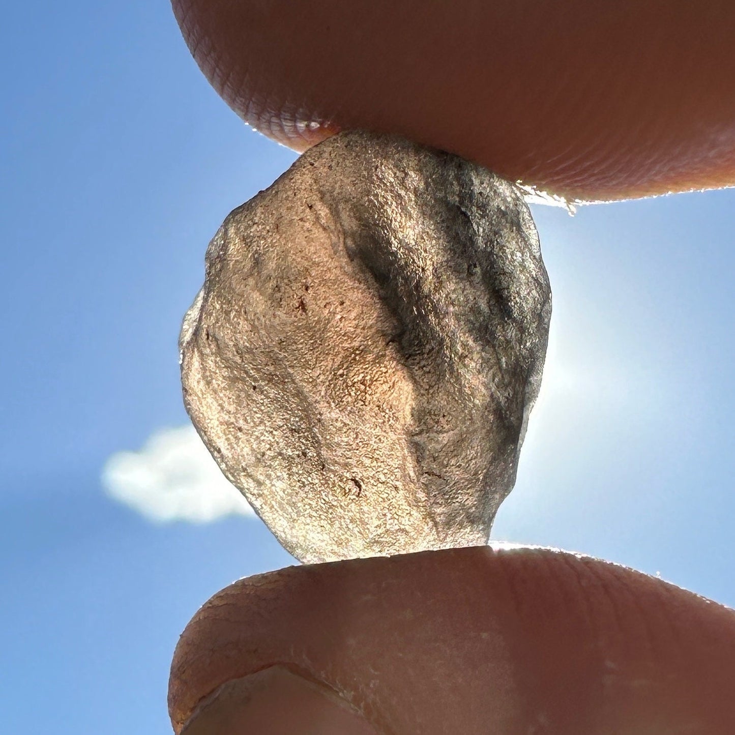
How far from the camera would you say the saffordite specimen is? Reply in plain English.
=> The distance between the lens and the saffordite specimen is 2.2 inches.
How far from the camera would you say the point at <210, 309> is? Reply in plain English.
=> The distance between the lens and the point at <210, 309> is 2.3 inches.
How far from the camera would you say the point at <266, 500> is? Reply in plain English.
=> The distance between the lens and the point at <266, 500> is 2.4 inches.
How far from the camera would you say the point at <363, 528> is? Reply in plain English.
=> The distance between the lens and the point at <363, 528> is 2.3 inches.
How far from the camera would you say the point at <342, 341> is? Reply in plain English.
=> The distance between the lens and the point at <342, 341> is 2.2 inches.
